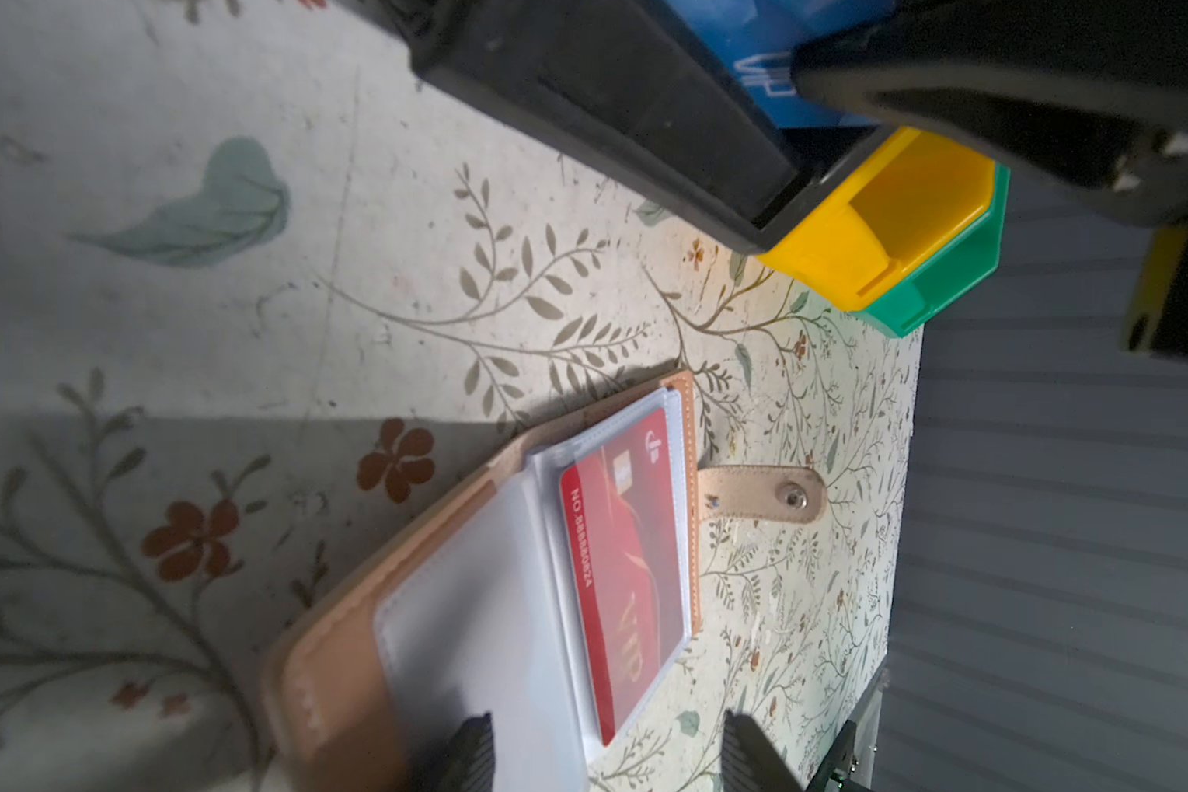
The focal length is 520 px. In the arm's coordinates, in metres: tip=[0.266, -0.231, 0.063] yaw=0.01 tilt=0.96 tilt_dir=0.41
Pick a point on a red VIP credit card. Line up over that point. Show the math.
Red VIP credit card: at (617, 483)
Spot straight below the gripper: (489, 681)
Error right in the picture: about 0.048 m
Error up in the picture: about 0.033 m
Picture right, in the arm's axes = (cos(yaw), sin(yaw)) = (cos(0.01), sin(0.01)) = (1.000, 0.010)
Picture up, in the arm's axes = (-sin(yaw), cos(yaw)) = (-0.010, 1.000)
Move = error right * picture right + error up * picture up = 0.048 * (1.000, 0.010) + 0.033 * (-0.010, 1.000) = (0.048, 0.033) m
New position = tip + move = (0.266, -0.231) + (0.048, 0.033) = (0.314, -0.198) m
Distance to move = sqrt(0.048^2 + 0.033^2) = 0.058 m
Lined up before moving (within 0.02 m)? 0.058 >= 0.02, so no
